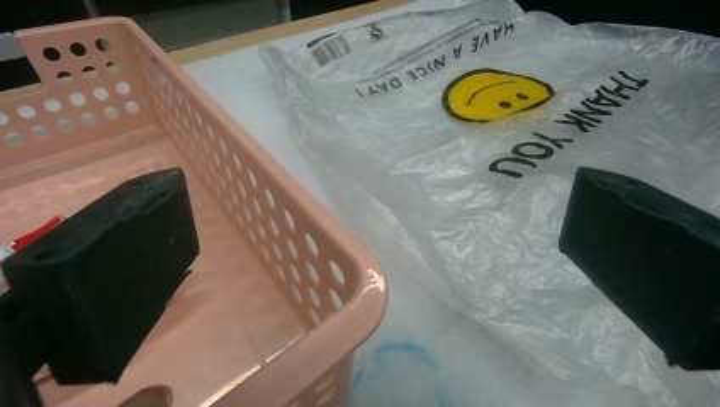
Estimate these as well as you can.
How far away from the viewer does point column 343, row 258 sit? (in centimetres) about 11.2 cm
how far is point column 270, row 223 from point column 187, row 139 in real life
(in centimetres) about 11.3 cm
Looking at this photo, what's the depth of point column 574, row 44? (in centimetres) about 44.1 cm
